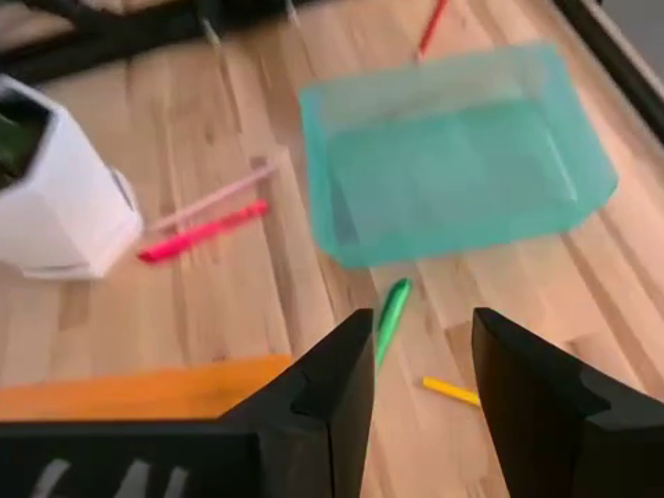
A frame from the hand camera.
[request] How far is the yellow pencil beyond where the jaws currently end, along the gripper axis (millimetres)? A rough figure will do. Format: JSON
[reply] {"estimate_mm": 215}
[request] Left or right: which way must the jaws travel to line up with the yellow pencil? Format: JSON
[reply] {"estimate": "right"}
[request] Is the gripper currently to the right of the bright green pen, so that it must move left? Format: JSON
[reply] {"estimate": true}
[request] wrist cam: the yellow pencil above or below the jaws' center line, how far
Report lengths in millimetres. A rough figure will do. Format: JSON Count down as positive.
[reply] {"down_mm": 181}
